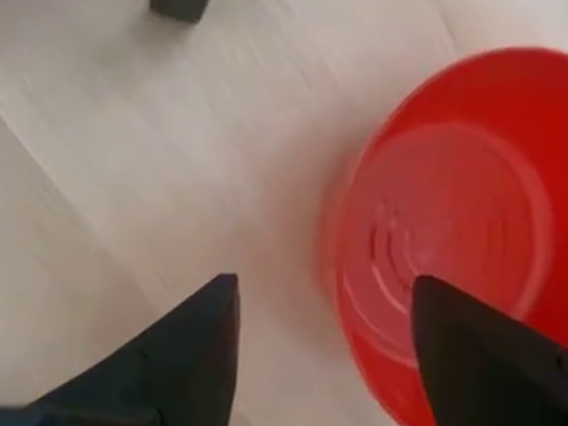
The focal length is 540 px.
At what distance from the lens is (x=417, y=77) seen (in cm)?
19.7

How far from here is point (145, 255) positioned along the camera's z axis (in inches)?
6.75

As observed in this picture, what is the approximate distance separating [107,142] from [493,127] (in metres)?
0.129

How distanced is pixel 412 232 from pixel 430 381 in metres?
0.096

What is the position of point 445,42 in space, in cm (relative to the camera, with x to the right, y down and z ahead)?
(5.9, -6.2, 19.9)

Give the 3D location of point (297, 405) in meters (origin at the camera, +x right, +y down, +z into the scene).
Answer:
(0.005, 0.068, 0.190)

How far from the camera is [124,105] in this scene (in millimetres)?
168

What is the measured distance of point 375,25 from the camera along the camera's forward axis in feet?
0.626

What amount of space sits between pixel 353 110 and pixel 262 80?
3.4 centimetres

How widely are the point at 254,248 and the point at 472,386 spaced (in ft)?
0.358

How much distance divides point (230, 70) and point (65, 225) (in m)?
0.072

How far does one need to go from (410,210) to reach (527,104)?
52 mm

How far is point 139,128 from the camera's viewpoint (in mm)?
169

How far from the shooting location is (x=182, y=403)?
66 millimetres

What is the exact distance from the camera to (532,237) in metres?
0.199

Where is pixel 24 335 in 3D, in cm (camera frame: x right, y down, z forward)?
(-7.9, 3.7, 16.1)

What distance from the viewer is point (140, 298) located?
0.562 feet

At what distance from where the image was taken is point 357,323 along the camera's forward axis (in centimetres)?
17.9
